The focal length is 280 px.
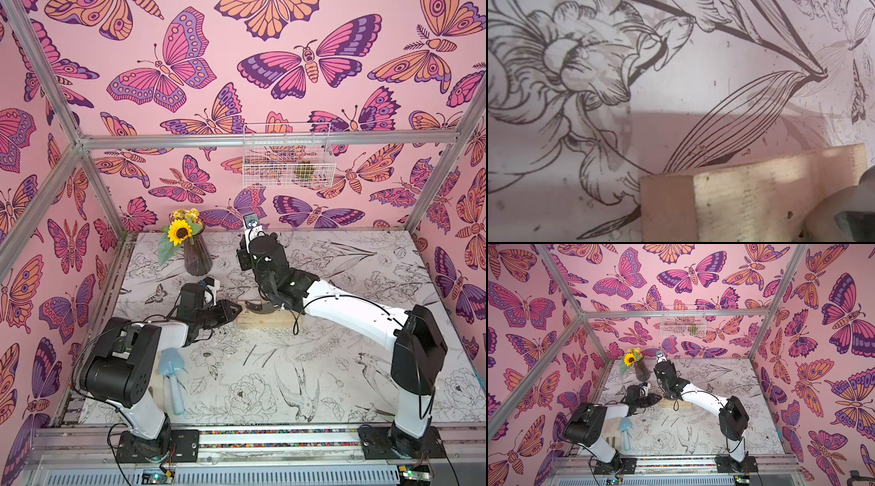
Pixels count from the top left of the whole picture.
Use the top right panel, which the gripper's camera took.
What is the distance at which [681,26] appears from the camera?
0.535ft

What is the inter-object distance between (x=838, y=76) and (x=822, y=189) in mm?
194

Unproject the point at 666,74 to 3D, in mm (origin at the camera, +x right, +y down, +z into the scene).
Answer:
(-6, -22, 152)

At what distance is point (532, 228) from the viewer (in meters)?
0.108

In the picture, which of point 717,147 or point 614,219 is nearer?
point 614,219

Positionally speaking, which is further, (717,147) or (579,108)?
(717,147)

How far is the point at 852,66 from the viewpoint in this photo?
339mm

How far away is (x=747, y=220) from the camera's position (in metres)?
0.115

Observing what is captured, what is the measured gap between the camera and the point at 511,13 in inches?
4.55

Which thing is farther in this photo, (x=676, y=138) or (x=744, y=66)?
(x=744, y=66)

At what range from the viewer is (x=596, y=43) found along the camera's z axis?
13.2cm

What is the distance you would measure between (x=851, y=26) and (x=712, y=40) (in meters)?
0.291

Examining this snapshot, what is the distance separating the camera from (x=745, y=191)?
0.385 feet

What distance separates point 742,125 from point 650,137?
6.9 centimetres

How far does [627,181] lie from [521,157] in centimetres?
3.9

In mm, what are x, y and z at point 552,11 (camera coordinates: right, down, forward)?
(-48, -39, 124)

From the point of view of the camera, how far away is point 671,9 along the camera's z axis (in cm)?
16.0
